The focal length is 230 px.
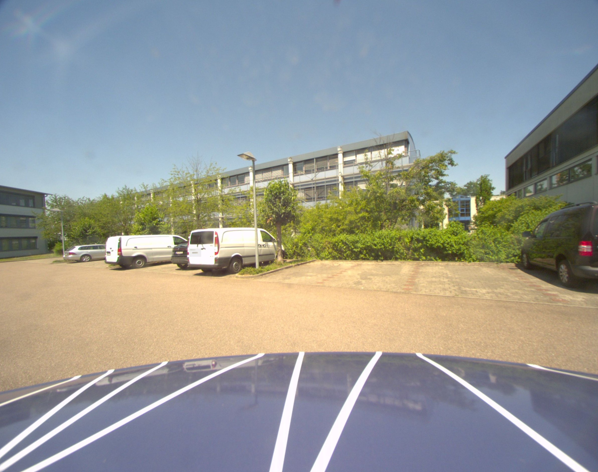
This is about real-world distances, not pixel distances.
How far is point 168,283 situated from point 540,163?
27986 millimetres

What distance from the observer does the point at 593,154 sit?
1194cm

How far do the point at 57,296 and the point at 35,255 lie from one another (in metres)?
39.4

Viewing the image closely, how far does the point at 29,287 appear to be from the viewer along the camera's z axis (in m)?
9.68

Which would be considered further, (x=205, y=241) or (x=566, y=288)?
(x=205, y=241)

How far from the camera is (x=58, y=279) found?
37.0ft

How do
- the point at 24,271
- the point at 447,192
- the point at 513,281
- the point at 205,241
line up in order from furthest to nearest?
the point at 24,271
the point at 447,192
the point at 205,241
the point at 513,281

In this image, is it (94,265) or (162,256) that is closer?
(162,256)

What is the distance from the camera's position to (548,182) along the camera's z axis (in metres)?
16.9

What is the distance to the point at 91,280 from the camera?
34.4 ft

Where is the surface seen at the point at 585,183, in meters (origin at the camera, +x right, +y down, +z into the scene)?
(16.17, -2.99, 12.67)

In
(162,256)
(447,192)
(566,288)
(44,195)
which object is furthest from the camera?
(44,195)

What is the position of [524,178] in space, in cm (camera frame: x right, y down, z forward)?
(2210, -568, 2210)

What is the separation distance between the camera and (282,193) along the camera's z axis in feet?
32.0

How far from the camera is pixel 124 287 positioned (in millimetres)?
8484

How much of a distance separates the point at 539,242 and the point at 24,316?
13.9m

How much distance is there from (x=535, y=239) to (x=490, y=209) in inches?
615

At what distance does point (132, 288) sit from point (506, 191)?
36495 millimetres

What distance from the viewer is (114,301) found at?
21.7 ft

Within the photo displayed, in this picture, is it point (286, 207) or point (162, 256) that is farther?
point (162, 256)

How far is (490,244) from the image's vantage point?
28.5ft

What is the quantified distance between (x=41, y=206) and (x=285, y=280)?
1988 inches

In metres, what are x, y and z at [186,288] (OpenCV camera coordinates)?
(-3.82, 1.77, 7.78)
